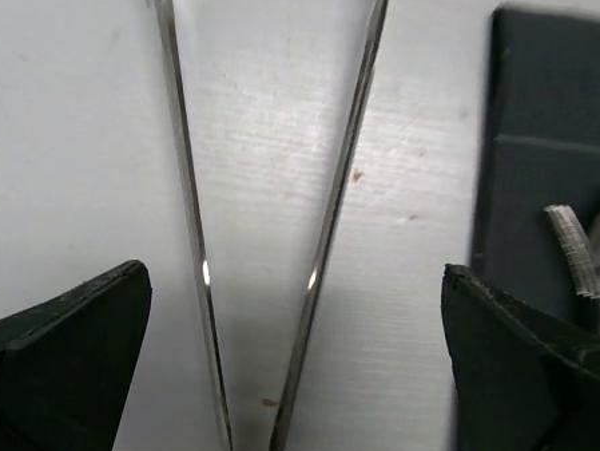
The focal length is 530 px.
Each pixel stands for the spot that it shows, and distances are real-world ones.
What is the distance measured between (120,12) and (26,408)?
18.8 centimetres

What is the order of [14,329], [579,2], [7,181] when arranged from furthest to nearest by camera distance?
[579,2] → [7,181] → [14,329]

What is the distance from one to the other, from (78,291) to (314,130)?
5.49 inches

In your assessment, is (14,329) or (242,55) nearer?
(14,329)

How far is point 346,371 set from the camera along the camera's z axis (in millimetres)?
234

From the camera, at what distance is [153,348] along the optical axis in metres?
0.227

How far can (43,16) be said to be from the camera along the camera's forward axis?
0.224 m

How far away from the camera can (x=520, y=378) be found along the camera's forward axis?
0.299 ft

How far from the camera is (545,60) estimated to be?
0.239 metres

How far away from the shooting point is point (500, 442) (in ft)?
0.332

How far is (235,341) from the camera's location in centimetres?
23.0

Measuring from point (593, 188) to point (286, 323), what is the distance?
0.513ft

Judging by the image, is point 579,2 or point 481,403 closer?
point 481,403

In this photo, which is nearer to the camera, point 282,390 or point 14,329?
point 14,329

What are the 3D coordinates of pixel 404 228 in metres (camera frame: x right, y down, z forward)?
(0.047, 0.001, 0.236)

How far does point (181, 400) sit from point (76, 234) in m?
0.084

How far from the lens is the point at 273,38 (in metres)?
0.232

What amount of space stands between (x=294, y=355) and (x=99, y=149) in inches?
4.83

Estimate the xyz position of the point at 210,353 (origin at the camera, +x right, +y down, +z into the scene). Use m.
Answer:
(-0.039, 0.055, 0.228)

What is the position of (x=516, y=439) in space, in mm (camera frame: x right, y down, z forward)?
(39, 38, 93)

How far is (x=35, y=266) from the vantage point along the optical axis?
0.223 meters

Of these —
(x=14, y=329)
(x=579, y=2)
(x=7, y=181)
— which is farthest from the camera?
(x=579, y=2)

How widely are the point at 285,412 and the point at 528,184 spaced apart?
0.151 metres
